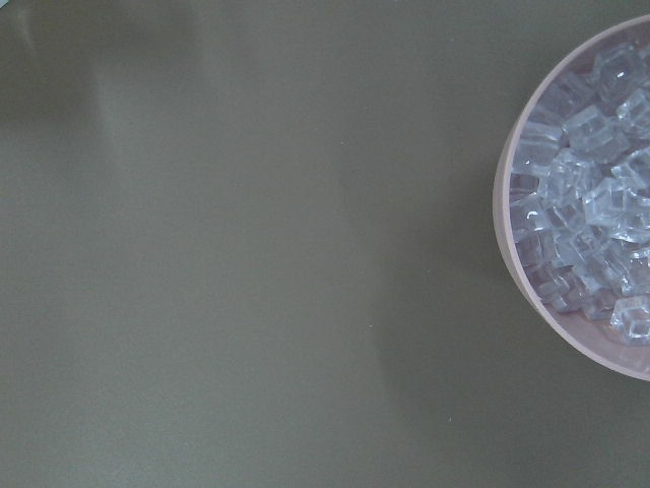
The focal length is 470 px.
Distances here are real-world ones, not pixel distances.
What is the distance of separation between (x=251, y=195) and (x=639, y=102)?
25.4 centimetres

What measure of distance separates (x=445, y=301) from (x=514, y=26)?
0.205m

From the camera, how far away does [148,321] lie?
344 mm

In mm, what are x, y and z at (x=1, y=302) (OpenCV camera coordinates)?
(-237, 41, 344)

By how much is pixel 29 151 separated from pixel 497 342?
0.367 metres

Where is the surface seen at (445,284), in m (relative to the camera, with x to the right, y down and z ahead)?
(0.087, 0.027, 0.345)

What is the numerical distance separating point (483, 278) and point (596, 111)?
0.427 feet

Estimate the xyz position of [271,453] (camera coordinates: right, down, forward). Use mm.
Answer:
(-40, 152, 347)

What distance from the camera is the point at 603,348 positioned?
279 mm

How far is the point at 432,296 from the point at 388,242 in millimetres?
51

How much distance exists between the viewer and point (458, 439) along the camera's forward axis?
34.7 centimetres

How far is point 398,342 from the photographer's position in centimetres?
34.6

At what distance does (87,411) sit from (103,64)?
25.3 centimetres

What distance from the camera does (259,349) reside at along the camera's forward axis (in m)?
0.345

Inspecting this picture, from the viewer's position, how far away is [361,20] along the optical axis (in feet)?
1.117

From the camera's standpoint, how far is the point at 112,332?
0.345 m

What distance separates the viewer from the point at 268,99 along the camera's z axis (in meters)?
0.341

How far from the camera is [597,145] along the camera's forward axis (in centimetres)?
28.0
